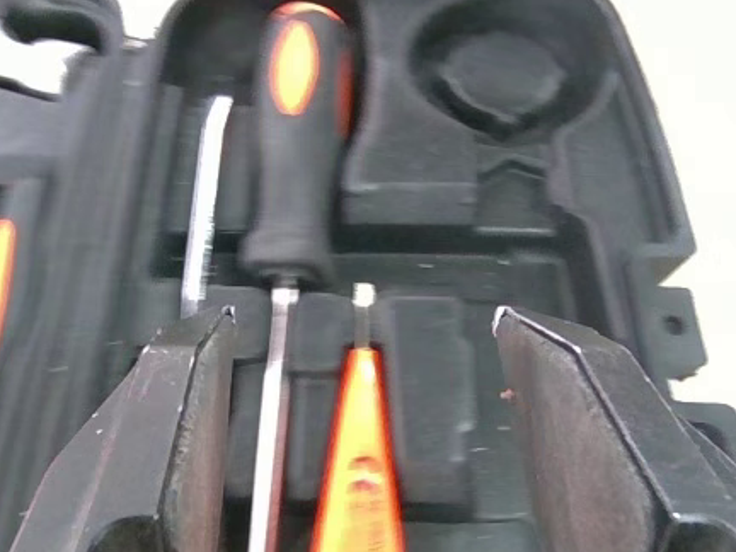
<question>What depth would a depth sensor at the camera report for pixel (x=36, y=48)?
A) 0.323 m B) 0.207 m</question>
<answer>B) 0.207 m</answer>
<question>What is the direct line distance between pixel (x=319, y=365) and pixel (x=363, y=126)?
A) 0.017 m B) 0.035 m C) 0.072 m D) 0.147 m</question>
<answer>C) 0.072 m</answer>
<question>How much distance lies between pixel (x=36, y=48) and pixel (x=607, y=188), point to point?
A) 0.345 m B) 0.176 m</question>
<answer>B) 0.176 m</answer>
